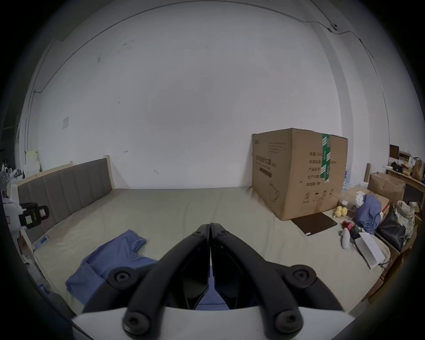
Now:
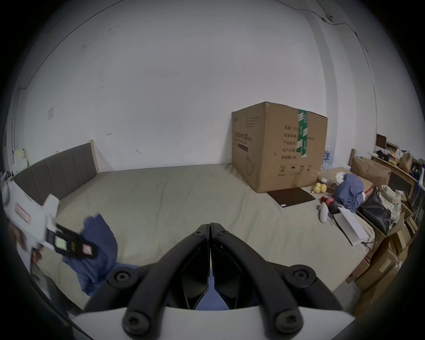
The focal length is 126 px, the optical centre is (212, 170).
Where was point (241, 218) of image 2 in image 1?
[268, 250]
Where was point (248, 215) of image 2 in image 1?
[275, 246]
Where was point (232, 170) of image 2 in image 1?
[254, 194]
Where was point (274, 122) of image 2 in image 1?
[301, 149]
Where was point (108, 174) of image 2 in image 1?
[124, 191]
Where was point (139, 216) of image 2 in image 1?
[161, 245]
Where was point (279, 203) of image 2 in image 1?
[304, 232]
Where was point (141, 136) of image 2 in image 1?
[160, 157]
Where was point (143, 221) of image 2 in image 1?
[165, 252]
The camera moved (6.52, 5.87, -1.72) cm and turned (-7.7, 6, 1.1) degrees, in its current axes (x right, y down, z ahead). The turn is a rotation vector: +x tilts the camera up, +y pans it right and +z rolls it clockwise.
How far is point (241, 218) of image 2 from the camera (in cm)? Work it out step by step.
Same point in image 1: (268, 250)
Lens distortion: too large to triangulate
Estimated depth ~ 48.6 cm
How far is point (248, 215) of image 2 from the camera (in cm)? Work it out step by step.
Same point in image 1: (275, 246)
Lens distortion: too large to triangulate
Estimated depth ~ 50.5 cm
